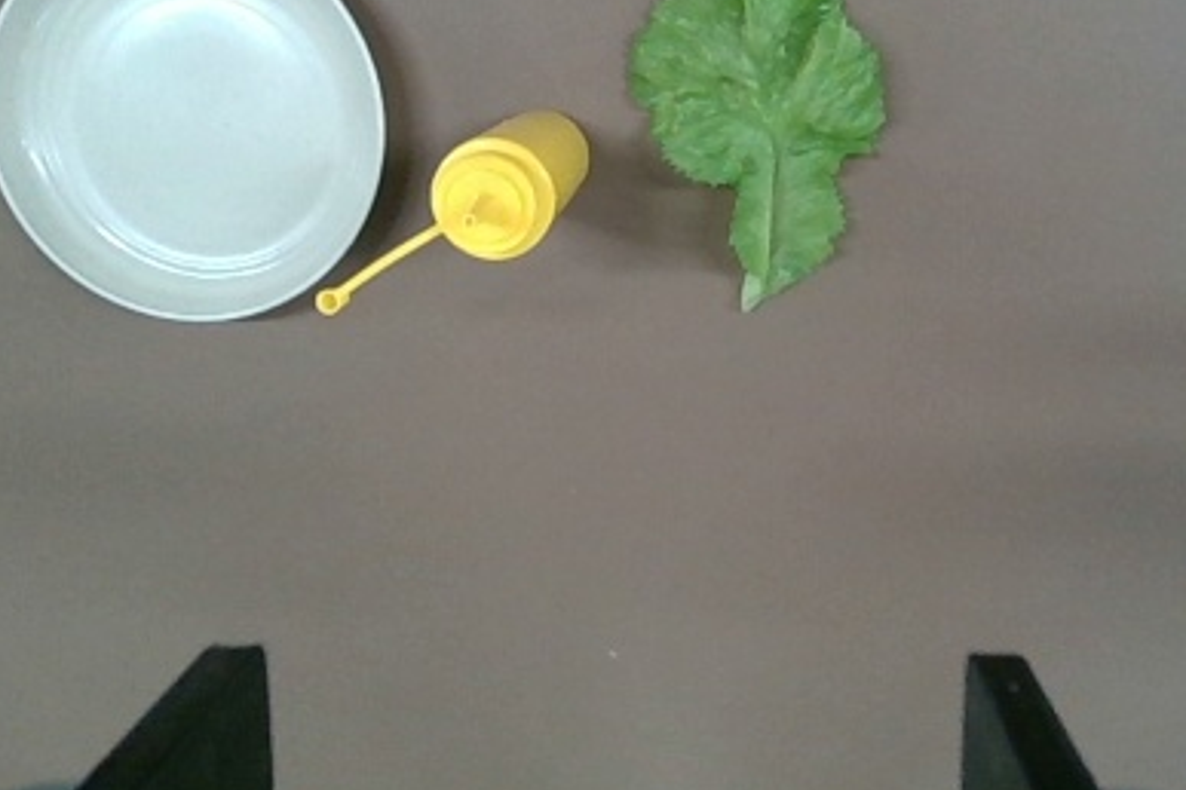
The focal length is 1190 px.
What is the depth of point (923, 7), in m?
0.569
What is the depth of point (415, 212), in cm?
59.7
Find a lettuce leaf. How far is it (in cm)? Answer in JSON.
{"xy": [755, 78], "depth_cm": 56.6}
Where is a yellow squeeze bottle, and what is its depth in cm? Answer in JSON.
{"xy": [504, 185], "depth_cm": 43.9}
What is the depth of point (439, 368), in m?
0.614
